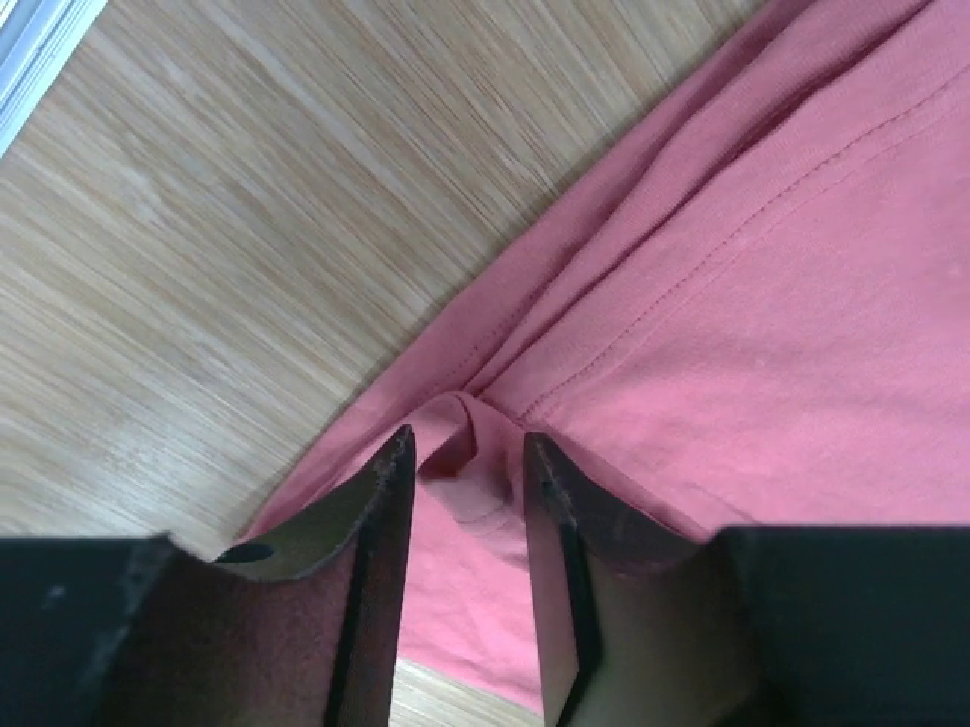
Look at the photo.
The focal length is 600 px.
Query: Is the pink cloth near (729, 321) less than 10 cm from the gripper's fingertips? Answer in JSON.
Result: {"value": true}
